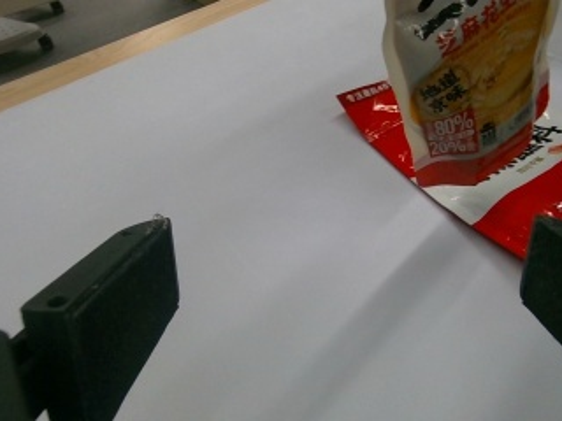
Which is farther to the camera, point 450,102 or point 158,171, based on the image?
point 158,171

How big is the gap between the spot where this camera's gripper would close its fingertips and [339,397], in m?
0.123

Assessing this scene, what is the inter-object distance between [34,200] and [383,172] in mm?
263

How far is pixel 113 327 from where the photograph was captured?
0.228 feet

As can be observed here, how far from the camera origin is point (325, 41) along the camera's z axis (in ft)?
1.361

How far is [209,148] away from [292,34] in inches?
7.84

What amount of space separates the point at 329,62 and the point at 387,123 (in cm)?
11.4

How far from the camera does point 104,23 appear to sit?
173.7cm

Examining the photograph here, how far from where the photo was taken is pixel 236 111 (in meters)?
0.347

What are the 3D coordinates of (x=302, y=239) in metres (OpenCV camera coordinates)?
(0.015, 0.019, 0.256)

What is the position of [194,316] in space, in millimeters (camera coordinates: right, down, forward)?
(-51, 62, 228)

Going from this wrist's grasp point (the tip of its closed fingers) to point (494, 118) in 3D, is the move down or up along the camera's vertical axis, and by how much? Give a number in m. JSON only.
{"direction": "up", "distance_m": 0.050}

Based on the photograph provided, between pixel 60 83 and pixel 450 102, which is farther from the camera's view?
pixel 60 83

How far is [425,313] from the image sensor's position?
0.713 ft

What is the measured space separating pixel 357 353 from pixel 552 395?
10.1 cm

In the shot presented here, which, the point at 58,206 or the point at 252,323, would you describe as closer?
the point at 252,323

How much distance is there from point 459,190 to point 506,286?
7.5 centimetres

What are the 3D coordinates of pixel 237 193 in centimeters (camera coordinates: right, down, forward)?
(-3.1, -1.2, 28.5)

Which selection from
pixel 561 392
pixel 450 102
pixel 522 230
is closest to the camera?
pixel 450 102

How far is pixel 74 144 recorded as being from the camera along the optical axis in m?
0.331

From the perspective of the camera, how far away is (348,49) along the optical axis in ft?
1.319

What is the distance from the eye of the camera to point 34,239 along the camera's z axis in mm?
272

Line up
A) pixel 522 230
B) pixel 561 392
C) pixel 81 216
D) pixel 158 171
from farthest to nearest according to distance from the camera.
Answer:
pixel 158 171 > pixel 81 216 > pixel 522 230 > pixel 561 392

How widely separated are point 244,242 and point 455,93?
0.516ft

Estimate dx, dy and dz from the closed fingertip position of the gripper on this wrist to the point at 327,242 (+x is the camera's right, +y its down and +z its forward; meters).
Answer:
(0.013, 0.015, 0.141)

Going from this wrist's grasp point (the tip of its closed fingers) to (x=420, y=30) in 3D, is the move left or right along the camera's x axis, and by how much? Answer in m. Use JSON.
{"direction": "right", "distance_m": 0.034}

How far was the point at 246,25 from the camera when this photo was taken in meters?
0.448
